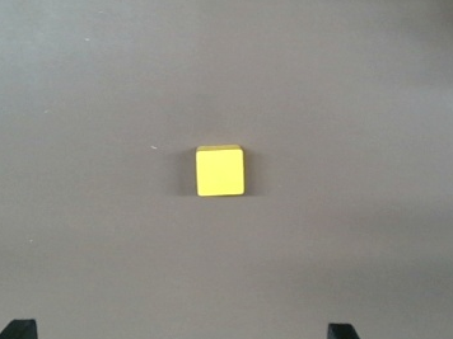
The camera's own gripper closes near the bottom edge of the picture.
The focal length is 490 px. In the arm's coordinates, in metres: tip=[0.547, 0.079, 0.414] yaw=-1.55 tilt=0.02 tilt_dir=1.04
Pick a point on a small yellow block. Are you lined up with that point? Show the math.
Small yellow block: pixel (220, 164)
Where the gripper would land: (213, 177)
Offset right in the picture ≈ 0.008 m
Offset up in the picture ≈ 0.014 m
Picture right, in the arm's axes = (cos(yaw), sin(yaw)) = (cos(-1.55), sin(-1.55)) = (0.021, -1.000)
Picture up, in the arm's axes = (-sin(yaw), cos(yaw)) = (1.000, 0.021)
Move = offset right * picture right + offset up * picture up = 0.008 * (0.021, -1.000) + 0.014 * (1.000, 0.021) = (0.014, -0.008) m
New position = tip + move = (0.547, 0.079) + (0.014, -0.008) = (0.561, 0.071) m
Distance to move = sqrt(0.014^2 + (-0.008)^2) = 0.016 m
Lined up (within 0.02 m)? 0.016 < 0.02, so yes
